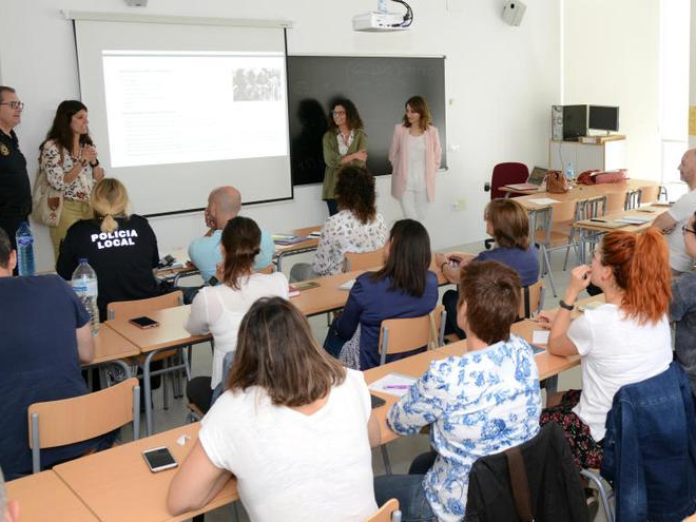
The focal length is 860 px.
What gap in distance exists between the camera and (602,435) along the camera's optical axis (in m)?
3.30

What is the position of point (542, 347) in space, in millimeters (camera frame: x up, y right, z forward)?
(-392, 882, 3854)

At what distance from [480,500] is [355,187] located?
343 centimetres

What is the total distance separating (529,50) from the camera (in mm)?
10553

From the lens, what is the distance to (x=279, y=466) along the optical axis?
2.33 m

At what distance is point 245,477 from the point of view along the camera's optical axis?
2.34 m

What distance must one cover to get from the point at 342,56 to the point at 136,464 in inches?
261

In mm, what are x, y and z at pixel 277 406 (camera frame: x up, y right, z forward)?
(-396, -190, 2346)

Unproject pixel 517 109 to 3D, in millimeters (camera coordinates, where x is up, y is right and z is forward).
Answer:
(1879, 2094, 10537)

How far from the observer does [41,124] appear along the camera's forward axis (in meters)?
7.05

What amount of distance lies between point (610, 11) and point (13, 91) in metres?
7.79

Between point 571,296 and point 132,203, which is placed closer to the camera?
point 571,296

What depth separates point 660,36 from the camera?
35.2 ft

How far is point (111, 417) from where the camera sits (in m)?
3.19

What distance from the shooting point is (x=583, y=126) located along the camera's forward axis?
10455mm

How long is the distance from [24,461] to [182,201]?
4953 millimetres

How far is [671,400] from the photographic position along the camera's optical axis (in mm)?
3117

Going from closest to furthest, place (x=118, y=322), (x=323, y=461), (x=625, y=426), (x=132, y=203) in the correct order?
1. (x=323, y=461)
2. (x=625, y=426)
3. (x=118, y=322)
4. (x=132, y=203)

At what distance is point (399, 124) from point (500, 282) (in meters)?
6.55

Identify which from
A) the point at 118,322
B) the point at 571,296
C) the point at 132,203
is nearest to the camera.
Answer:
the point at 571,296

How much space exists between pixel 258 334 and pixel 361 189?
338 centimetres

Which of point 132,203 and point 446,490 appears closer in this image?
point 446,490

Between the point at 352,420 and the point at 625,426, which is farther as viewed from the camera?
the point at 625,426
